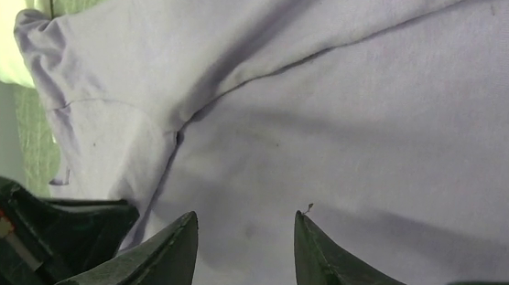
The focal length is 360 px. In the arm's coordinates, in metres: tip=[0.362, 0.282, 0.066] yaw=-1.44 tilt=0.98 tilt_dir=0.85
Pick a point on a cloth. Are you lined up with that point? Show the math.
Cloth: pixel (369, 92)
Going straight down, the gripper lands at: (315, 200)
Error right in the picture ≈ 0.027 m
Error up in the picture ≈ 0.053 m
Picture right, in the arm's axes = (cos(yaw), sin(yaw)) = (cos(-1.44), sin(-1.44)) = (0.130, -0.991)
Picture up, in the arm's axes = (-sin(yaw), cos(yaw)) = (0.991, 0.130)
Move = error right × picture right + error up × picture up = 0.027 × (0.130, -0.991) + 0.053 × (0.991, 0.130) = (0.056, -0.020) m
Goal = tip + move = (0.362, 0.282) + (0.056, -0.020) = (0.418, 0.262) m
Distance to move = √(0.056² + (-0.020)²) = 0.059 m
Lined up (within 0.02 m)? 0.059 ≥ 0.02, so no
